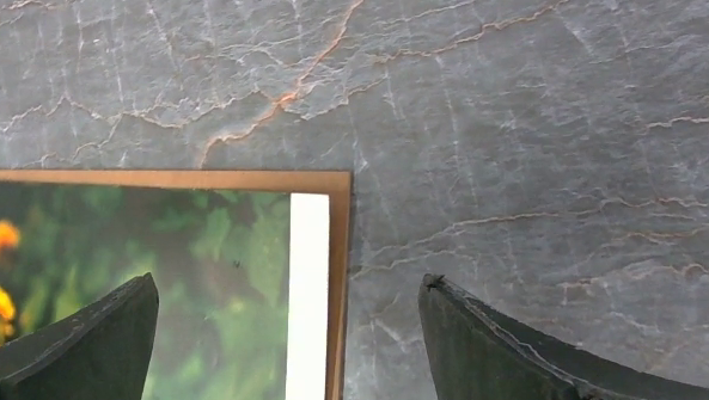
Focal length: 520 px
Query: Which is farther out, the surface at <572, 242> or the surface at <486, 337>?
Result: the surface at <572, 242>
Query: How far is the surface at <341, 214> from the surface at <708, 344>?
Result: 11.3cm
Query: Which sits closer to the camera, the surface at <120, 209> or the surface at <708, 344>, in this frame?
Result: the surface at <708, 344>
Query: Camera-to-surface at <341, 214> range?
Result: 18.7cm
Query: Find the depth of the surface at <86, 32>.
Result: 23.3cm
